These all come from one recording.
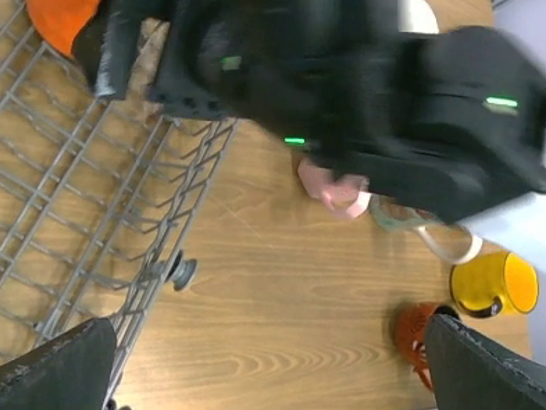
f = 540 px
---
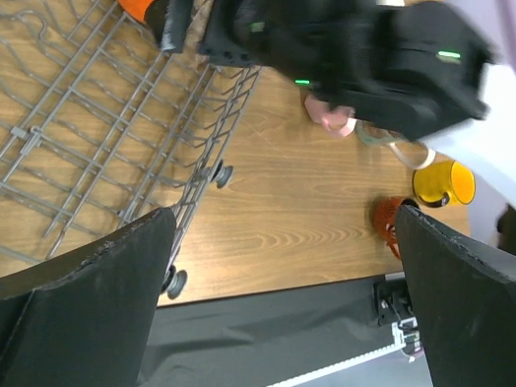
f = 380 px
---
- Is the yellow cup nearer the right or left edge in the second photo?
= right
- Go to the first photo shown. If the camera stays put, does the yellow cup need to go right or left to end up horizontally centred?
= left
